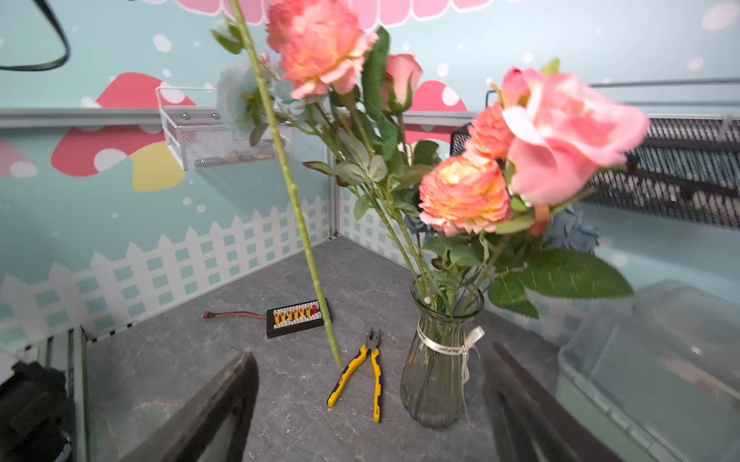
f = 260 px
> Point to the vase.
(436, 375)
